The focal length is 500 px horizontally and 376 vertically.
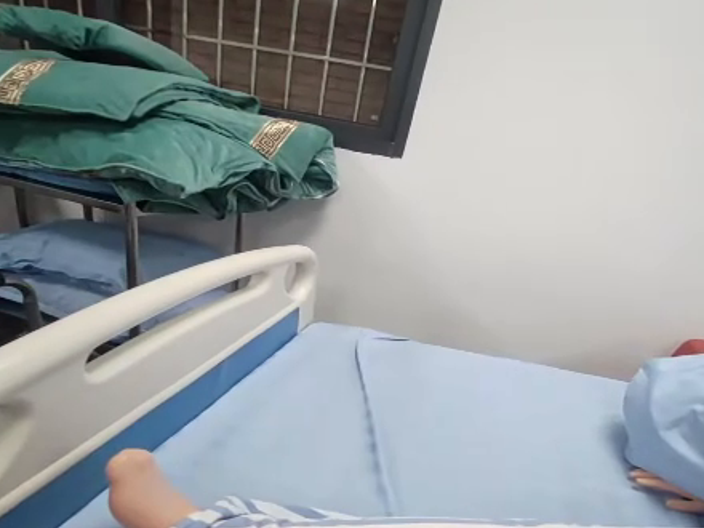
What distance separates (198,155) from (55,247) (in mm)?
695

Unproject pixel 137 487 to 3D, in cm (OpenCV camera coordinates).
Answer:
(-18.5, 26.0, 43.9)

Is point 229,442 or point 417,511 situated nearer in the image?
point 417,511

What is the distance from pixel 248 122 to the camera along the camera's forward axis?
47.05 inches

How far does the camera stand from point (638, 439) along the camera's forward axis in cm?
68.3

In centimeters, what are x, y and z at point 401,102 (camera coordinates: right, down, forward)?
(14.5, -55.5, 139.1)

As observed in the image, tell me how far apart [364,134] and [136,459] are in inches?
50.52

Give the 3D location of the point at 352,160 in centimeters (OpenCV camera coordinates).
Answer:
(1.5, -40.2, 157.2)

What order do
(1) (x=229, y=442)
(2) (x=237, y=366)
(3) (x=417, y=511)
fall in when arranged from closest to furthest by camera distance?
(3) (x=417, y=511) < (1) (x=229, y=442) < (2) (x=237, y=366)

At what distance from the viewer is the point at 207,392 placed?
2.466ft

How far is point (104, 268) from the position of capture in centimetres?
143.1

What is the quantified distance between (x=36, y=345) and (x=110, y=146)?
0.780m

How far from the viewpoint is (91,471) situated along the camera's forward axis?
21.16 inches

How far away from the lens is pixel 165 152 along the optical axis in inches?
40.99

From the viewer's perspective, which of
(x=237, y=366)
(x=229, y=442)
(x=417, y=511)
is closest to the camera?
(x=417, y=511)

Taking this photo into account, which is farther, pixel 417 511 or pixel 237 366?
pixel 237 366

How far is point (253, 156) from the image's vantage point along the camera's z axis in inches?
46.38

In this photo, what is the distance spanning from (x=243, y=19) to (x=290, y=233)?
1.613 meters

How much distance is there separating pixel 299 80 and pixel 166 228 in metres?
1.231

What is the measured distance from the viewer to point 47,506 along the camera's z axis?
0.494m

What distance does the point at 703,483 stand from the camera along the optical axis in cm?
56.7

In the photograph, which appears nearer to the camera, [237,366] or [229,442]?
[229,442]

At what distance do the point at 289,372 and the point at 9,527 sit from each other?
0.471 m
